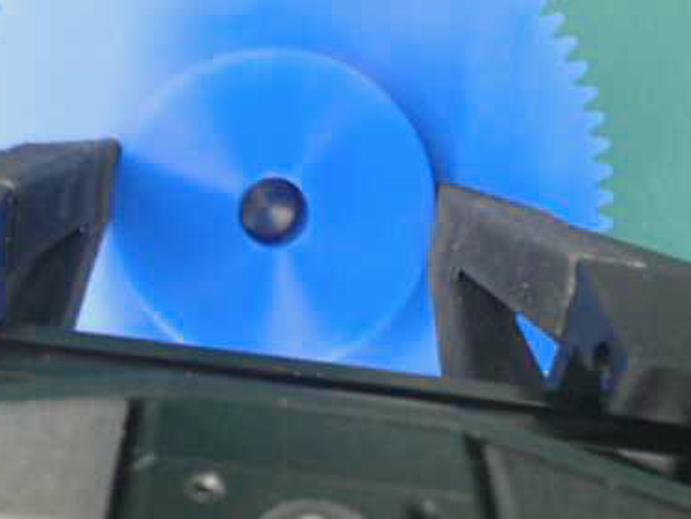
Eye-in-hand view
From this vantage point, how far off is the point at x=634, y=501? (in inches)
3.8 in
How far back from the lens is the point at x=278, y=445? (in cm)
9.3 cm
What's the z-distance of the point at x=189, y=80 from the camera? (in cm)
17.5 cm
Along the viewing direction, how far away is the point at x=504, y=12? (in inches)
7.1 in
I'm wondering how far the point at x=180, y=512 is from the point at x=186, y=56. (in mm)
103 mm
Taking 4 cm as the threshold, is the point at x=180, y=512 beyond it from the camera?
Yes
